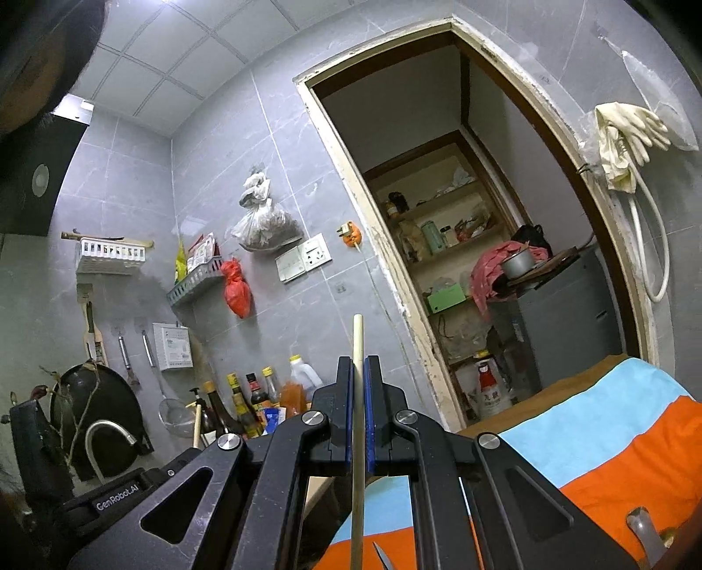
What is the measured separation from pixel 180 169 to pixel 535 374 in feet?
6.188

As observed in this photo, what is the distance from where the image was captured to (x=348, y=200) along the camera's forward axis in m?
0.740

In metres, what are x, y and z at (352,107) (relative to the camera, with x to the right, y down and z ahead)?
(-0.002, -1.105, 1.303)

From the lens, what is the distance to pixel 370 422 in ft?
0.247

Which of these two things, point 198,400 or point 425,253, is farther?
point 425,253

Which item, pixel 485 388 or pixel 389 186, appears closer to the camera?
pixel 485 388

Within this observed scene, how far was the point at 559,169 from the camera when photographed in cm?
84.6

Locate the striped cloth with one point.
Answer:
[614, 447]

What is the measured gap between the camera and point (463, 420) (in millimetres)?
683

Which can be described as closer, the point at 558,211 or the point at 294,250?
the point at 294,250

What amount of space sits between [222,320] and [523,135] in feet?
5.281

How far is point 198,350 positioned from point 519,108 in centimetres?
149.1

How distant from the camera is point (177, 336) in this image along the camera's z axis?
29.85 inches

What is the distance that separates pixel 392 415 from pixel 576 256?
1.242 meters

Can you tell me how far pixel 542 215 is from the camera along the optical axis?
1267mm

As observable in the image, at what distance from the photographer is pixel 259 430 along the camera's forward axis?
28.75 inches

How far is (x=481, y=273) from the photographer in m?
1.571

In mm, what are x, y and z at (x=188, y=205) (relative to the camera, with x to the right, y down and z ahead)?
(-712, -391, 971)
